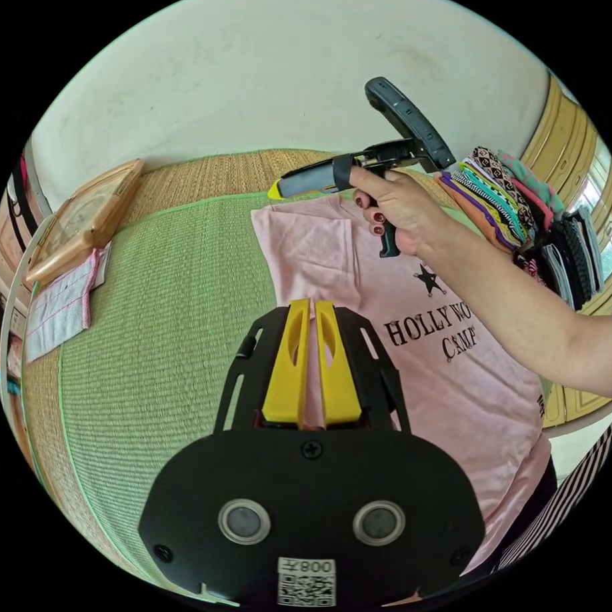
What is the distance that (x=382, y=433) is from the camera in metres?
0.049

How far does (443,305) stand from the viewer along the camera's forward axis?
0.817ft

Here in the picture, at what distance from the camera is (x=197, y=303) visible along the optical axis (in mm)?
203

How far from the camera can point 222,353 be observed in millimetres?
182

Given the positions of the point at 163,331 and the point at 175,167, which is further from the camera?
the point at 175,167

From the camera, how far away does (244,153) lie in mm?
401

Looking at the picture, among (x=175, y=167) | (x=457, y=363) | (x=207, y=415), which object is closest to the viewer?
(x=207, y=415)

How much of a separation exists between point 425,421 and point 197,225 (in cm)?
41.8

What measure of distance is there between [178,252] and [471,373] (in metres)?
0.459

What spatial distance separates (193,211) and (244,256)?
0.152m

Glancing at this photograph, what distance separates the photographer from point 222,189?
30.8cm

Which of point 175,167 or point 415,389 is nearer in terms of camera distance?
point 415,389

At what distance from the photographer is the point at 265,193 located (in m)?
0.313

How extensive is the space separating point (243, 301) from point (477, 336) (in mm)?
359

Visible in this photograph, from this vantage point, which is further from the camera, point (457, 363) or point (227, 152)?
point (227, 152)

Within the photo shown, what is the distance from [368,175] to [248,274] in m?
0.174

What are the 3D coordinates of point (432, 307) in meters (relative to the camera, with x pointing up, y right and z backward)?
(-0.001, 0.189, -0.244)

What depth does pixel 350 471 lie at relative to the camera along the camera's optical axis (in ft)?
0.131

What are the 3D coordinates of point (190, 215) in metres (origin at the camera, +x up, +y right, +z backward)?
(0.154, -0.199, -0.266)

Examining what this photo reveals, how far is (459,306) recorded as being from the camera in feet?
0.833

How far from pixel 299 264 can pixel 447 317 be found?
235mm

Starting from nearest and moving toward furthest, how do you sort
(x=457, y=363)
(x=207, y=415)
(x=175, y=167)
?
(x=207, y=415)
(x=457, y=363)
(x=175, y=167)

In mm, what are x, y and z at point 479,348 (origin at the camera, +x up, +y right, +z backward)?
(-67, 278, -219)
